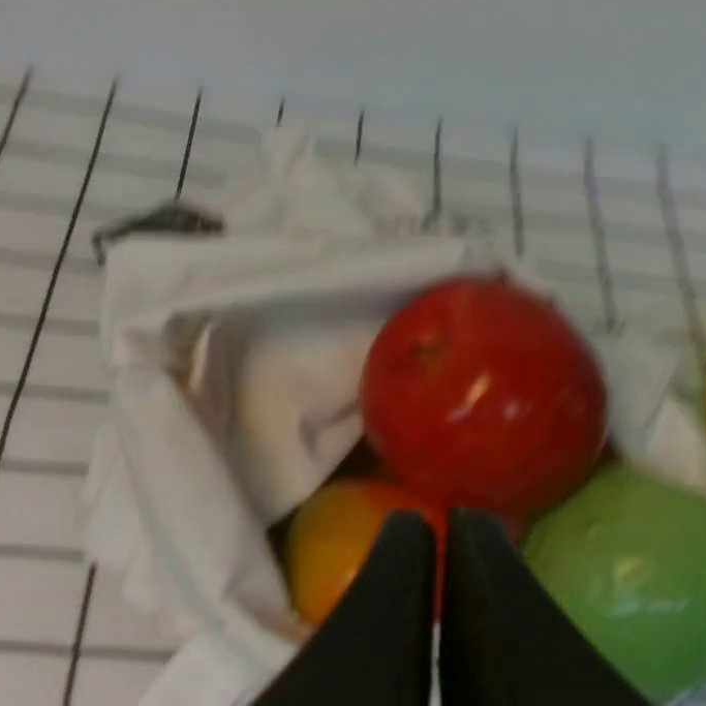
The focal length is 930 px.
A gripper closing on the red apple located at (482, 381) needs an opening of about 79 mm.
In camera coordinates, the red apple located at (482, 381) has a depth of 275 mm.
